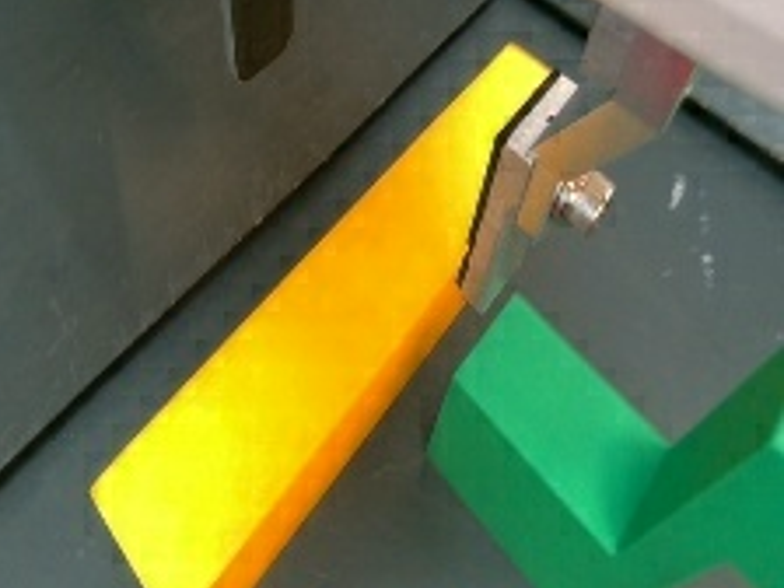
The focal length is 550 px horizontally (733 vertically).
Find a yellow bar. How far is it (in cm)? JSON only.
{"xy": [222, 477], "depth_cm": 14.4}
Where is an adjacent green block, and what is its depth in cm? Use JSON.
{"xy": [603, 516], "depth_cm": 13.4}
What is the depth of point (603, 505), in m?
0.14
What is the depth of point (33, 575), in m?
0.17
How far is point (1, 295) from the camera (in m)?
0.17
